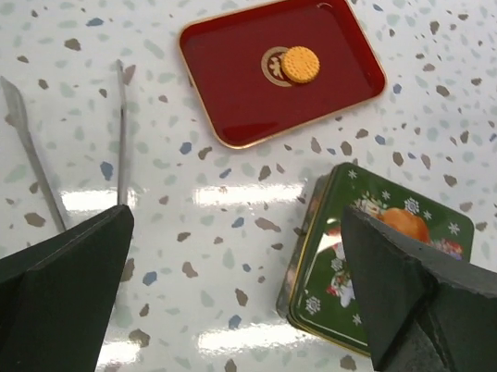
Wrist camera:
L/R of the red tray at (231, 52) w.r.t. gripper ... Left
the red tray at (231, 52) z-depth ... 0.45 meters
